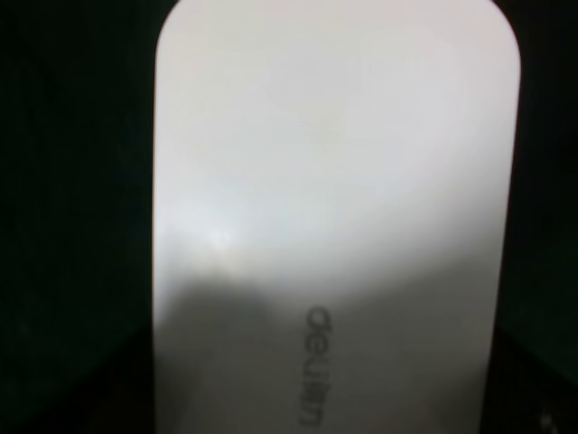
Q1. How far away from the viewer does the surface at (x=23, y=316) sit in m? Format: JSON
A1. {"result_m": 0.226}

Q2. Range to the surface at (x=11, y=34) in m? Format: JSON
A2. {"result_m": 0.185}

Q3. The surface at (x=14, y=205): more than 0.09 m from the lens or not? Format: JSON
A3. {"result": true}

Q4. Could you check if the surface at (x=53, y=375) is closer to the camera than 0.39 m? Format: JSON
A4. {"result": true}

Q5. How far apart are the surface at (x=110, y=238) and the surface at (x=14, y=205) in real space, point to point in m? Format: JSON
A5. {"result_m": 0.037}

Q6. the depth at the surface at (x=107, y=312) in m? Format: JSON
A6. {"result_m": 0.220}

